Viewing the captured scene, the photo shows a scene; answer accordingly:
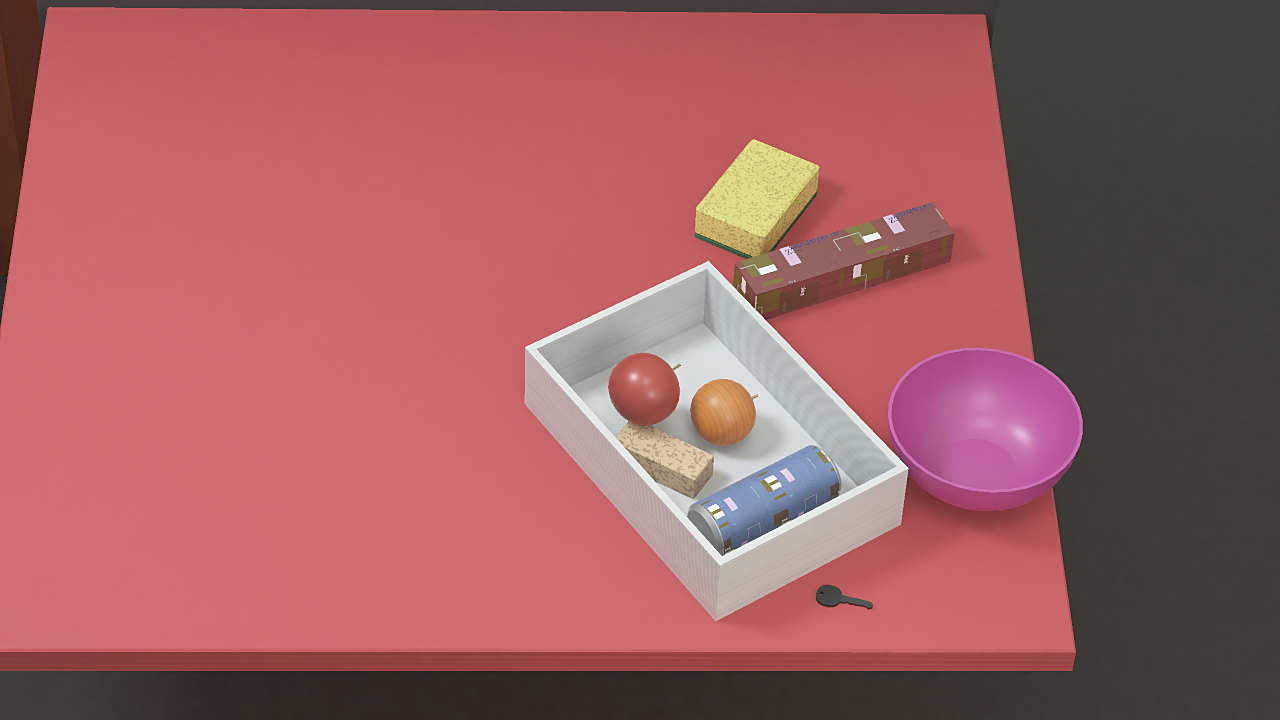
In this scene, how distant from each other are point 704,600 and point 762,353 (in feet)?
0.884

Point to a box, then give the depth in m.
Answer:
(845, 261), 3.120 m

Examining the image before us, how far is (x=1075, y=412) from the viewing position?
2964 mm

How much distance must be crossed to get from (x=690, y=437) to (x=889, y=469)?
19.9cm

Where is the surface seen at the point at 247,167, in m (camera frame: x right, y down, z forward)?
(-0.379, -0.186, 3.240)

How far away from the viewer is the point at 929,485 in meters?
2.917

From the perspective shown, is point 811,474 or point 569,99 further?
point 569,99

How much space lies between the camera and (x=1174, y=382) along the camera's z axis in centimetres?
395.8

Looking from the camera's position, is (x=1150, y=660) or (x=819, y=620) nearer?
(x=819, y=620)

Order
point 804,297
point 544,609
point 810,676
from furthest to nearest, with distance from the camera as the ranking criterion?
point 810,676 > point 804,297 > point 544,609

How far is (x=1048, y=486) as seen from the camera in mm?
2916

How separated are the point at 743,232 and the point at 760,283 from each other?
7.4 centimetres

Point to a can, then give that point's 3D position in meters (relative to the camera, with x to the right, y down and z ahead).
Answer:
[766, 499], at (0.109, 0.121, 2.901)

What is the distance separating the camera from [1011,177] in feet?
13.746

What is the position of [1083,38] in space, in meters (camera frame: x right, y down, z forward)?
(0.578, -0.419, 4.374)

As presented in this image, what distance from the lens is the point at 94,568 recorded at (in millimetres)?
2893

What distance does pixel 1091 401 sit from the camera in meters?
3.933

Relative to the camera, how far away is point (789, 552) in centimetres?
287.3

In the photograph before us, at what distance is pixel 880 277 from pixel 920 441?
8.30 inches
